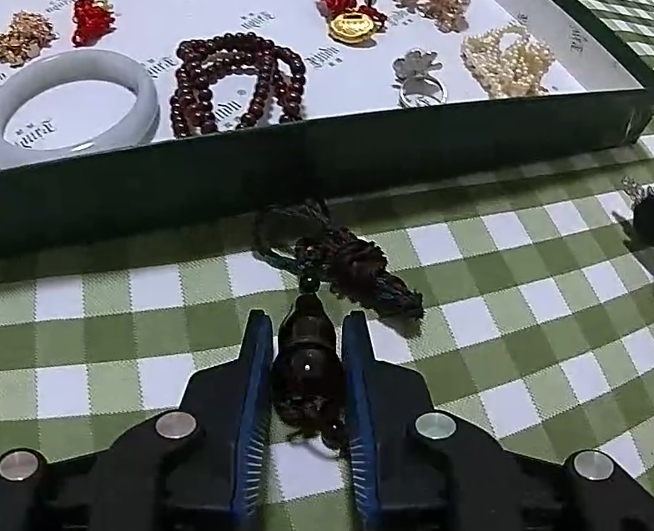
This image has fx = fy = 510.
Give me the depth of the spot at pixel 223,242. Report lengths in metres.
That's 0.152 metres.
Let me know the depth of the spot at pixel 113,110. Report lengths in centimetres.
Estimated at 17.6 centimetres.
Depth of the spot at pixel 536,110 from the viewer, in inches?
About 6.3 inches.
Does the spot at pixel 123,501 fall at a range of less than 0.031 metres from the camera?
no
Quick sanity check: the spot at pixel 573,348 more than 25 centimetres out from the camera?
no
